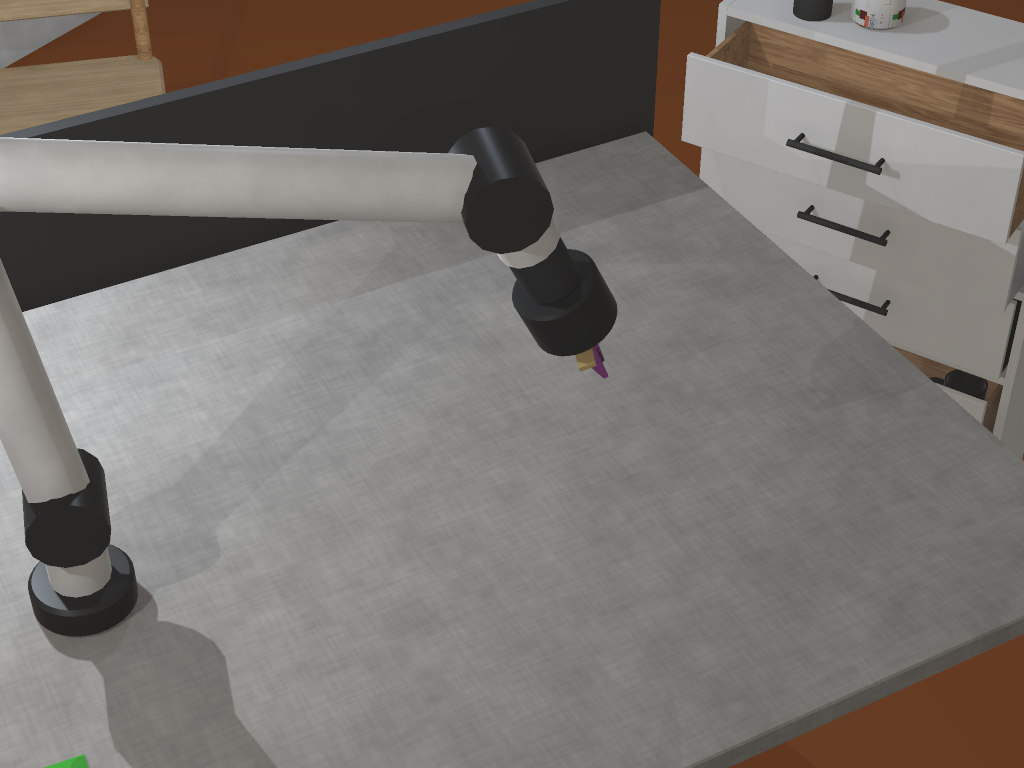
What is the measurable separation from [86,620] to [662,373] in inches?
27.09

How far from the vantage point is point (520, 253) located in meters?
1.522

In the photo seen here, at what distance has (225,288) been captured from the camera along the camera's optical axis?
6.889 ft

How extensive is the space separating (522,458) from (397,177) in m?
0.492

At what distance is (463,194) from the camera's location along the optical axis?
1.467 m

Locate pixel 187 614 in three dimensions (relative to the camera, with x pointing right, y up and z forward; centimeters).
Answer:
(-30.9, -21.9, 169.1)

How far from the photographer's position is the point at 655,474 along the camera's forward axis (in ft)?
6.051

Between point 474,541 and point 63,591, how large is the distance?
15.68 inches

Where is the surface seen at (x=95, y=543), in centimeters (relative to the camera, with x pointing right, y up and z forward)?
(-37.7, -14.4, 160.9)

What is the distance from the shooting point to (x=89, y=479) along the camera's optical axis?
5.300 feet

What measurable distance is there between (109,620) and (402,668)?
281 mm

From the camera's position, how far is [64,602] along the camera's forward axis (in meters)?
1.655

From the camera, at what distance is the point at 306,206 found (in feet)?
4.730

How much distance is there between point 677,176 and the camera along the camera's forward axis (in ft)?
7.508

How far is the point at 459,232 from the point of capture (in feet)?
7.185

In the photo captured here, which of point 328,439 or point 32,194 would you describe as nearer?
point 32,194

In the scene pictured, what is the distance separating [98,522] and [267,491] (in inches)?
10.24

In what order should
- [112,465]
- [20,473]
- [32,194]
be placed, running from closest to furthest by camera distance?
[32,194] < [20,473] < [112,465]

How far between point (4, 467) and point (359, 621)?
443 millimetres

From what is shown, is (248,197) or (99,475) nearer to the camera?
(248,197)

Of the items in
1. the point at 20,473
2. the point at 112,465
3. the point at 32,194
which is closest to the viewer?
the point at 32,194

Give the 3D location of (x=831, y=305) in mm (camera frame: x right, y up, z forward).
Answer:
(372, 91, 2072)

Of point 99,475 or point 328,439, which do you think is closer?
point 99,475
